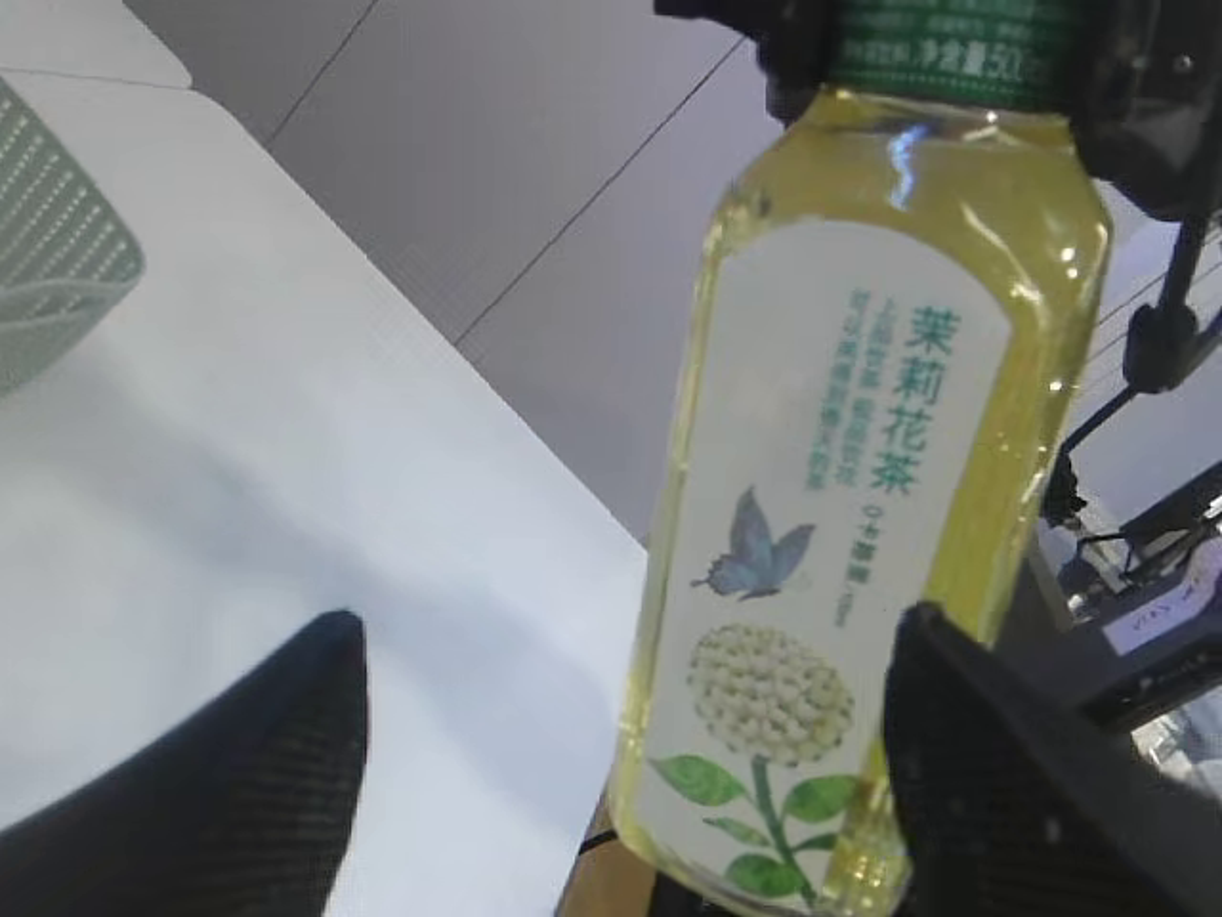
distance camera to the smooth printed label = 13.8cm
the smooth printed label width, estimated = 3.7cm
